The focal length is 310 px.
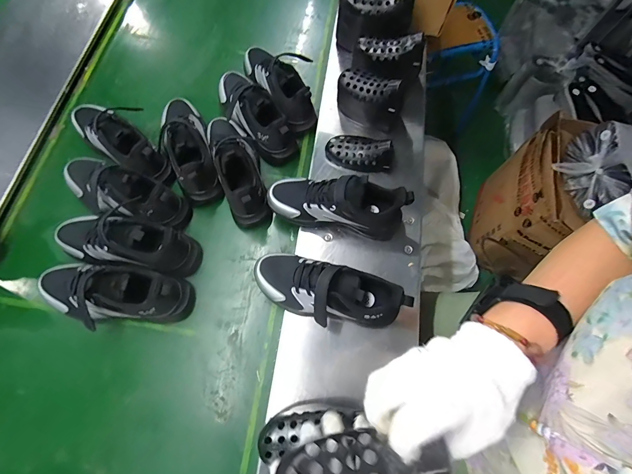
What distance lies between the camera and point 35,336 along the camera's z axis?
1.790 feet

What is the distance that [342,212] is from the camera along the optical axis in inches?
20.95

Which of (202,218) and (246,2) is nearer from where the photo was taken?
(202,218)

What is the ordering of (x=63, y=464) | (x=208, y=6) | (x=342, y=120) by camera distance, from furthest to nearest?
(x=208, y=6) > (x=342, y=120) > (x=63, y=464)

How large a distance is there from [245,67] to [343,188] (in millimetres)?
435

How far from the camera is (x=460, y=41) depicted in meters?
1.136

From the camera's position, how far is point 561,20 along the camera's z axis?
148.3cm

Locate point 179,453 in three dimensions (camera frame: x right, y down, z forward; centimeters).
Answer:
(-21.4, 34.1, 49.6)

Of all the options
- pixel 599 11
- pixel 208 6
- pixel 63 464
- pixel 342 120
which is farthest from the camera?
pixel 599 11

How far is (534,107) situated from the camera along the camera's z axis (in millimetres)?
1272

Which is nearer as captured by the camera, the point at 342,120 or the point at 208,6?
the point at 342,120

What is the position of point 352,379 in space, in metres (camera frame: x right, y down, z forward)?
(0.088, 0.339, 0.752)

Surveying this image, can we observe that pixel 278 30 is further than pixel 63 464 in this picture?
Yes

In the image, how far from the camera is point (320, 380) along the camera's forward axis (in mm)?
751

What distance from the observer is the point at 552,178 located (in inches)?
37.71

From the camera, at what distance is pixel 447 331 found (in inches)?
26.79

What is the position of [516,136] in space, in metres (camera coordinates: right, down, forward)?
(0.920, -0.461, 1.447)

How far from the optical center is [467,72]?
1.245 meters

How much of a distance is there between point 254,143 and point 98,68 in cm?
45.1

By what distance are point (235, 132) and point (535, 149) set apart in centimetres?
97.1

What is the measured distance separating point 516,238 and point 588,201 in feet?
0.694

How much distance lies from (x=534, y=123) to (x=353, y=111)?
105.1 cm

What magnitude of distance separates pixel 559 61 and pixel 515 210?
2.689 ft
